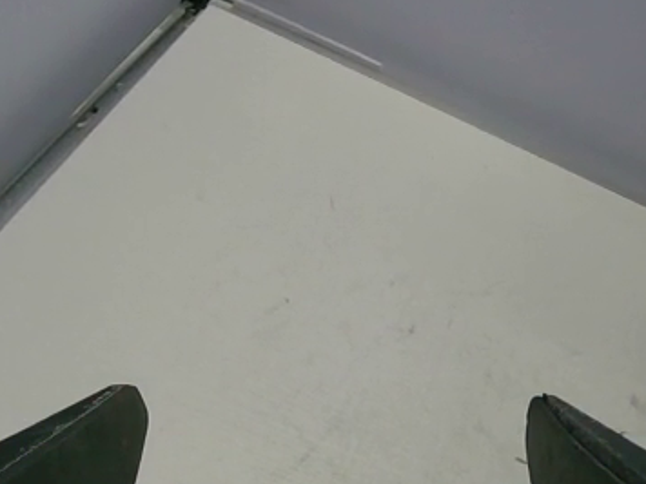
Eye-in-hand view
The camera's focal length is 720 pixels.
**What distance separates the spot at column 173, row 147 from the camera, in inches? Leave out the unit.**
23.3

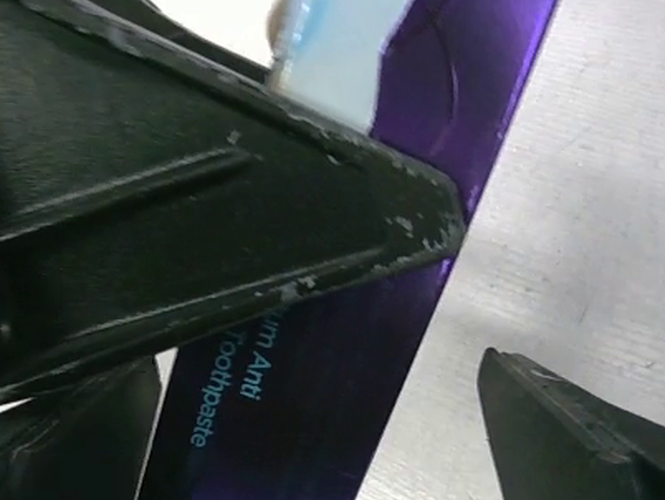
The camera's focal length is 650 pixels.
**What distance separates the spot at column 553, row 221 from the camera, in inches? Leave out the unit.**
12.7

